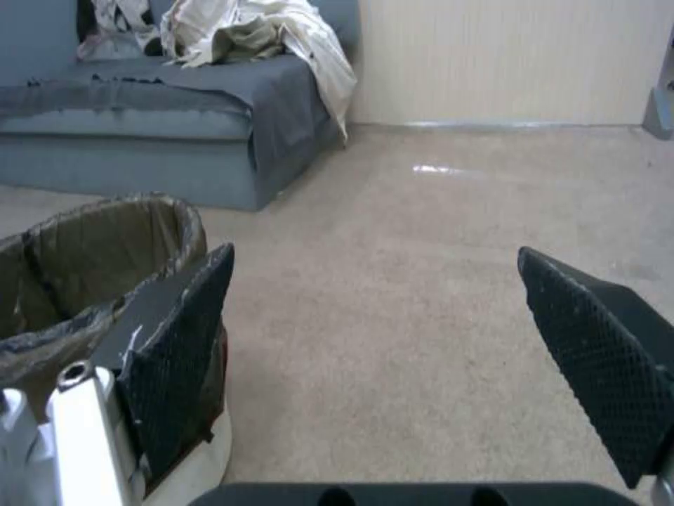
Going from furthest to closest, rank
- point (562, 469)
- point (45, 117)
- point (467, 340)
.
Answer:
1. point (45, 117)
2. point (467, 340)
3. point (562, 469)

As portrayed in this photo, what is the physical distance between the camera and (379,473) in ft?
1.341

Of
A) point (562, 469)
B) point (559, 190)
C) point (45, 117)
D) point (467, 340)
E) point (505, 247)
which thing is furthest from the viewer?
point (45, 117)

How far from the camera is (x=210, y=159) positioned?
96.9 centimetres

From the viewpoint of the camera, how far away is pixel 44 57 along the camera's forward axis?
4.749ft

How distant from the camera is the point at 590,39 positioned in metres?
1.168

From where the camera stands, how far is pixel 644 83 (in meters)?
1.166

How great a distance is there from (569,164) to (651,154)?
0.251 m

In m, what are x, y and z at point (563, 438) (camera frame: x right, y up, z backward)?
(0.279, -0.165, -0.416)

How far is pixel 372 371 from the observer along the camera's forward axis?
0.524 metres

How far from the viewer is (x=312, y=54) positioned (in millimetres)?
1105

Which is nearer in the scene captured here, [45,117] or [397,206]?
[397,206]

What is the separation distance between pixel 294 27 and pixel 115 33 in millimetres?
960

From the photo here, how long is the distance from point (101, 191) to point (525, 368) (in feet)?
4.395

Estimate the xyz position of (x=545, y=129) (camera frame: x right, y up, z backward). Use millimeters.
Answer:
(786, 362, -1273)

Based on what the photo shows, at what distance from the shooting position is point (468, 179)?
1.018m

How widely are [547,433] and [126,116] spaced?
1.155 meters

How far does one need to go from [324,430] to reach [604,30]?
1377mm

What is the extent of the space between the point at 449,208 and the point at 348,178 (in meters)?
0.344

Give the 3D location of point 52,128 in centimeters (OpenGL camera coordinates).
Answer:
(-94.3, 32.5, -113.4)

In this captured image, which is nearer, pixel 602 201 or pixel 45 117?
pixel 602 201

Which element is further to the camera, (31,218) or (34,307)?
(31,218)

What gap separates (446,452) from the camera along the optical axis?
0.420 metres
